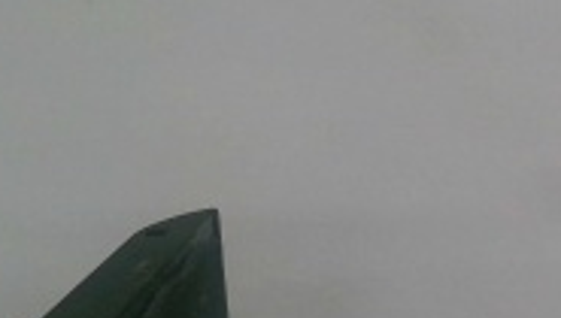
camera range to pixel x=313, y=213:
7.3 inches
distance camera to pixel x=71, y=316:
2.8 inches
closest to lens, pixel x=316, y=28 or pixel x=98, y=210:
pixel x=98, y=210
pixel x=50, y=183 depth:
7.5 inches
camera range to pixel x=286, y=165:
7.8 inches
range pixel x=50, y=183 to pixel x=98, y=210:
0.6 inches
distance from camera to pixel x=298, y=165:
7.8 inches
